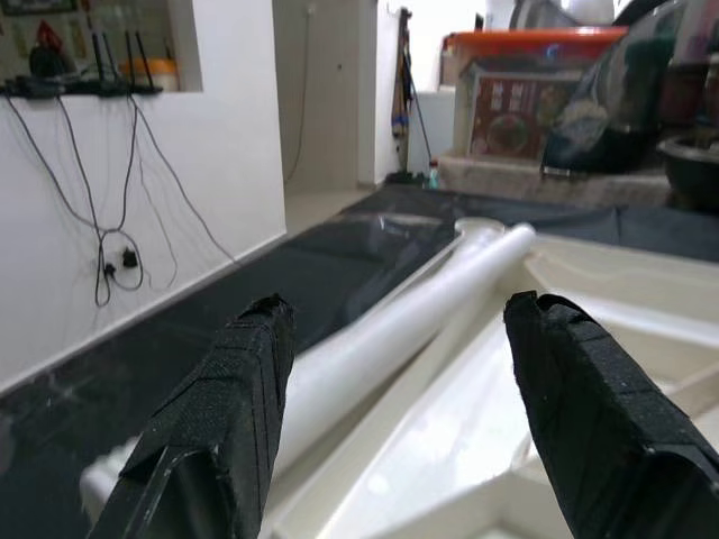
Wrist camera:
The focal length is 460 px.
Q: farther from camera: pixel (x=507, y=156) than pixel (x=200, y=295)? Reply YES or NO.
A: YES
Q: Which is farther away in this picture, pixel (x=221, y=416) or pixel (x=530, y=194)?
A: I'd go with pixel (x=530, y=194).
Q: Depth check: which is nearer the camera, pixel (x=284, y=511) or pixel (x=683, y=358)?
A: Pixel (x=284, y=511) is nearer the lens.
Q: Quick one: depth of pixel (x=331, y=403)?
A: About 20.2 centimeters from the camera.
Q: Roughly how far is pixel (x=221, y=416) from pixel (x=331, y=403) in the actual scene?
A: About 14.3 centimeters apart.
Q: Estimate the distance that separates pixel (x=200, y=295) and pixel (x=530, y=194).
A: ~80.6 centimeters
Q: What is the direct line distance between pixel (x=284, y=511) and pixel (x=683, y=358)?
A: Just about 25.7 centimeters.
